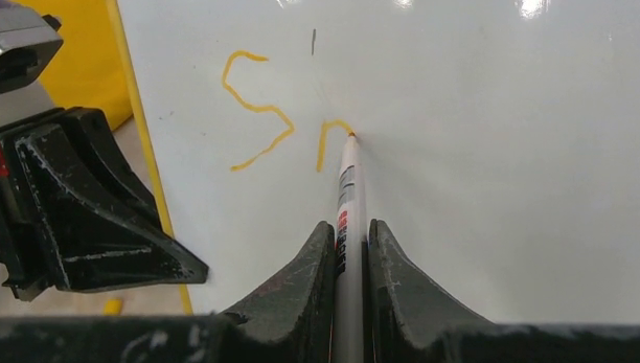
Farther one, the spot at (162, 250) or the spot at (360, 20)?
the spot at (162, 250)
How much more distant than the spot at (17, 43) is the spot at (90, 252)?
around 46 mm
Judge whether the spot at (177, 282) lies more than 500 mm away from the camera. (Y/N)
N
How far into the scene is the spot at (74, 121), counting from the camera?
around 276 mm
